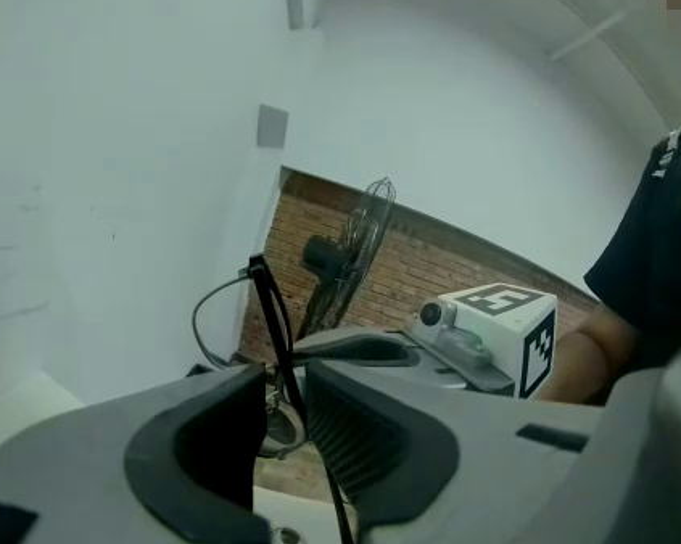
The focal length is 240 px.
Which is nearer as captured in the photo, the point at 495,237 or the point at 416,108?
the point at 416,108

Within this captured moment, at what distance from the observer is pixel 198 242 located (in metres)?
0.841

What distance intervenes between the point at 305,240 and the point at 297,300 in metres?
0.378

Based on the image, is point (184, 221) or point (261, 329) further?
point (261, 329)

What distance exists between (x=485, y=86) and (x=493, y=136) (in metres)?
0.340

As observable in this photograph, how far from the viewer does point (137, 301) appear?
53.2cm

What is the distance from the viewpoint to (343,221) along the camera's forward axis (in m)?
1.464

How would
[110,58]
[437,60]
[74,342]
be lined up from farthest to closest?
[437,60] → [74,342] → [110,58]

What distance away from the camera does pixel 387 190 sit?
1.299 metres

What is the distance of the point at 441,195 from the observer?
135.8 centimetres

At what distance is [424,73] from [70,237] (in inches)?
70.05

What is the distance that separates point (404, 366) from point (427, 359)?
0.019 metres

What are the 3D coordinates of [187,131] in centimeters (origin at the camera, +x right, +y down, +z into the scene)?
(-40.1, -38.2, 50.6)

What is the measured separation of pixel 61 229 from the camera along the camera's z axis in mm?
233

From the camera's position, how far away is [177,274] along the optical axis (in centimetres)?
74.1

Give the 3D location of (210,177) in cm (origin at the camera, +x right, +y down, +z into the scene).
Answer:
(-46.3, -34.1, 75.3)

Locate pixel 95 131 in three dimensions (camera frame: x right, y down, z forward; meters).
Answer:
(-0.392, -0.229, 0.232)

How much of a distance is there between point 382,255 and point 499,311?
138.8cm

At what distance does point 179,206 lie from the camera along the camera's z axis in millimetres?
613

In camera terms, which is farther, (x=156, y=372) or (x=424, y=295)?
(x=424, y=295)

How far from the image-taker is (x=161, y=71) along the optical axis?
12.37 inches

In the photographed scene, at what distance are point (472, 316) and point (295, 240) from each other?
1347 mm

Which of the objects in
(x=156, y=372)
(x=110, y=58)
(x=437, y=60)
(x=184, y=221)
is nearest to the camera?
(x=110, y=58)
